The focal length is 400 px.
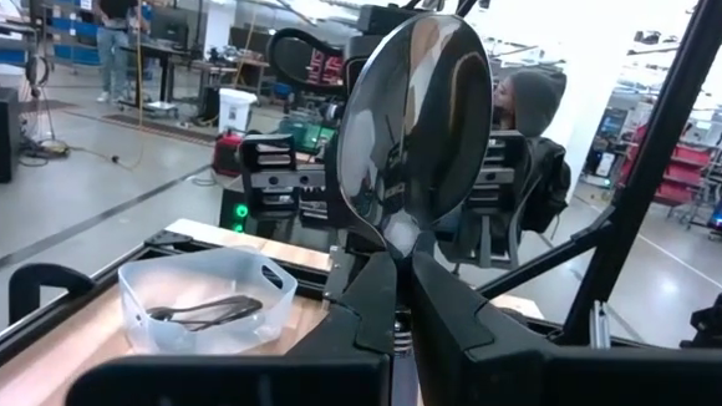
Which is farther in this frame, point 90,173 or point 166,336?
point 90,173

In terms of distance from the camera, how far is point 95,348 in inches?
18.58

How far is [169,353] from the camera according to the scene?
1.487ft

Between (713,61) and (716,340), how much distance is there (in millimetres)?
447

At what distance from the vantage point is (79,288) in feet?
1.744

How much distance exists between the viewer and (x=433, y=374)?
0.073m

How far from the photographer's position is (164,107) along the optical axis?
5.154m

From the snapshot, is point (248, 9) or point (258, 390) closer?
point (258, 390)

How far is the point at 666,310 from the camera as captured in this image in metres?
2.865

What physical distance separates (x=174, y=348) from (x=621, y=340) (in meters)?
0.730

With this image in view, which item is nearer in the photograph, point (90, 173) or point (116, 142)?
point (90, 173)

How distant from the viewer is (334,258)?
31.14 inches

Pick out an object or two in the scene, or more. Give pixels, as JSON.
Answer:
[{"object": "silver spoon", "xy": [416, 113]}]

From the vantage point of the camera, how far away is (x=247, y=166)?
0.276 meters

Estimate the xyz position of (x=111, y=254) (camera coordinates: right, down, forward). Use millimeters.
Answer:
(-1393, 288, 2236)

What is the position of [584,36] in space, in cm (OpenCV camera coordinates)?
(247.9, -184.6, 442.3)

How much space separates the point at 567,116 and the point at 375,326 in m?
5.214

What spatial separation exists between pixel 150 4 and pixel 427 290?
590.0cm
